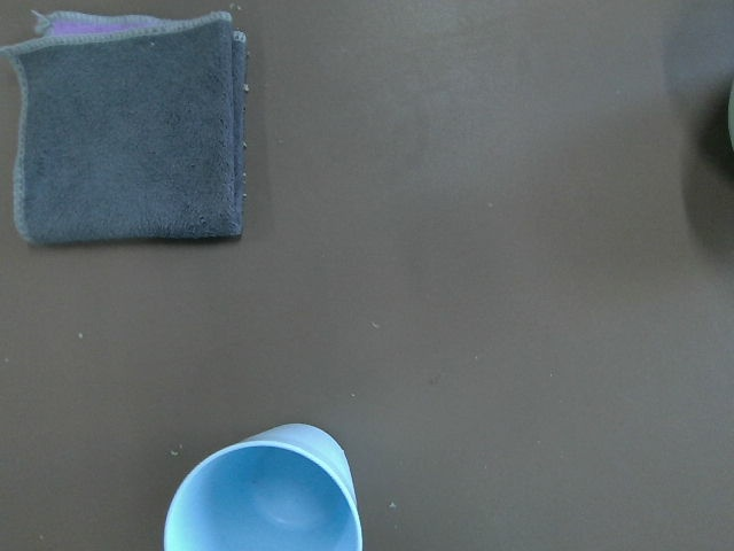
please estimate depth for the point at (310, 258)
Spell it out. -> thirty centimetres
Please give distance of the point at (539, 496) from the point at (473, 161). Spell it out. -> nineteen centimetres
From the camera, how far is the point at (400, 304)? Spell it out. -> twenty-nine centimetres
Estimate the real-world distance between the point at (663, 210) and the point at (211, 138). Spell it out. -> twenty-five centimetres
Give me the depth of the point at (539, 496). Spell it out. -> twenty-eight centimetres
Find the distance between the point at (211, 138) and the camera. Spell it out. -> twenty-nine centimetres
